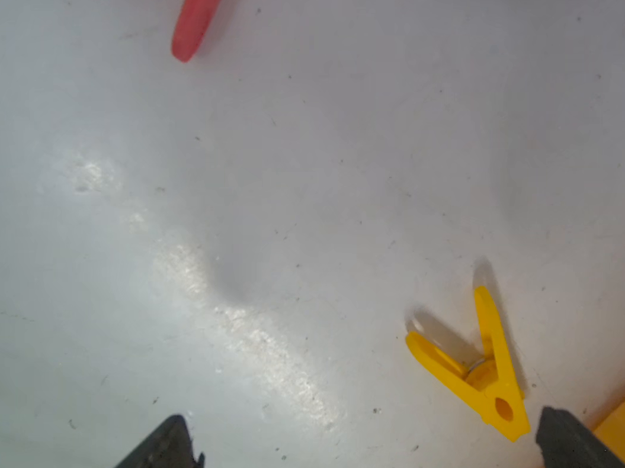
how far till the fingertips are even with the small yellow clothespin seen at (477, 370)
3.7 cm

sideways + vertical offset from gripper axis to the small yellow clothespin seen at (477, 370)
4.4 cm right and 2.4 cm down

